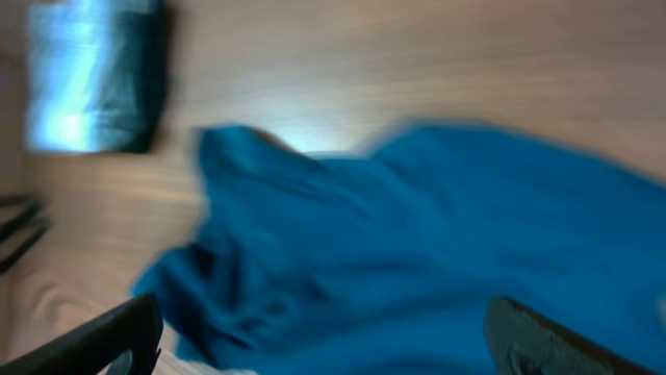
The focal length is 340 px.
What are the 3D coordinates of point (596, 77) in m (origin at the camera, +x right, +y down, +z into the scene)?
(0.203, -0.083, 0.254)

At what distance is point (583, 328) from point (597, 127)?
14.8 centimetres

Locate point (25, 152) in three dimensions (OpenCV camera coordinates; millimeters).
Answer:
(-687, -77, 755)

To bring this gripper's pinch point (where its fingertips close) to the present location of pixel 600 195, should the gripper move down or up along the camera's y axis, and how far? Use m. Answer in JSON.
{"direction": "up", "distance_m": 0.028}

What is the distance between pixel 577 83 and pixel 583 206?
9.5cm

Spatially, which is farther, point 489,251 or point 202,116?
point 202,116

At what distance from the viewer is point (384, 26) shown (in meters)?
0.348

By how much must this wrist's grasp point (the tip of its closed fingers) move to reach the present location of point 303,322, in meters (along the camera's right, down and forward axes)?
(-0.027, 0.104, 0.250)

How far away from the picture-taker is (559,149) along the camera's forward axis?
26.1 centimetres

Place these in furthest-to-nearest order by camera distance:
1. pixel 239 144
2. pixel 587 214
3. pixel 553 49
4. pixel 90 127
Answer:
pixel 90 127
pixel 239 144
pixel 553 49
pixel 587 214

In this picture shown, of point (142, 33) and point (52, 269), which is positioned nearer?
point (142, 33)

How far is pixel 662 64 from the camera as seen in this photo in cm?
23.6

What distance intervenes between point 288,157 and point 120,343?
0.317 metres

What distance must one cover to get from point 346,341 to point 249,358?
0.403 feet

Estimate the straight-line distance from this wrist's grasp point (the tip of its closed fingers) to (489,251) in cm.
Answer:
22.5

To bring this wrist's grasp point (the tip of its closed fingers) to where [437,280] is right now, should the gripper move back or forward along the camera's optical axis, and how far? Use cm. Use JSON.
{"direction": "forward", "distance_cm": 19.7}

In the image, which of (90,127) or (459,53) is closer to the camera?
(459,53)

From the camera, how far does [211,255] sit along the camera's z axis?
412 mm

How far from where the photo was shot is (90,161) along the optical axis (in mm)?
625

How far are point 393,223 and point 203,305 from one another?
0.799 feet

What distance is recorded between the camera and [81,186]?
0.632 metres

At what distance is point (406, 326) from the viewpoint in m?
0.299

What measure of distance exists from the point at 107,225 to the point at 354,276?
1.553 feet

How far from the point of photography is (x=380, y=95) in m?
0.342

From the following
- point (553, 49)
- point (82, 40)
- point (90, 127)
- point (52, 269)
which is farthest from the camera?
point (52, 269)

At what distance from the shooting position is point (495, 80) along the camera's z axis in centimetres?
28.9

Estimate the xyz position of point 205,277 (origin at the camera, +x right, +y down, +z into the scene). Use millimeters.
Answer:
(-147, 107, 398)
